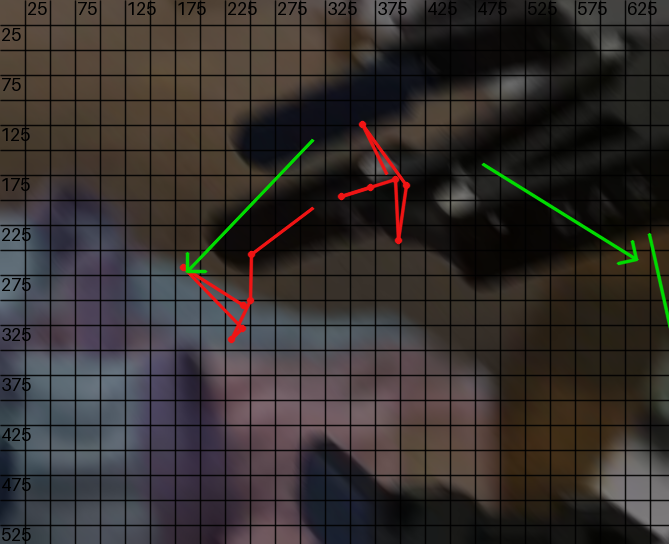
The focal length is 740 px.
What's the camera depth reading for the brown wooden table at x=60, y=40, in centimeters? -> 41.5cm
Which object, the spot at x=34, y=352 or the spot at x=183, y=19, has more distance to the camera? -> the spot at x=183, y=19
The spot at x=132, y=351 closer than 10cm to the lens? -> no
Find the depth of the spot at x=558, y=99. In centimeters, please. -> 18.9cm
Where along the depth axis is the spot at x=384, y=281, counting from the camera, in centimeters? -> 31.0cm
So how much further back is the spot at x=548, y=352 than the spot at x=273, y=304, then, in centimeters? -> 4.1cm
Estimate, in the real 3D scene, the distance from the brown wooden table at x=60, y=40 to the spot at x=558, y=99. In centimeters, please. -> 33.4cm
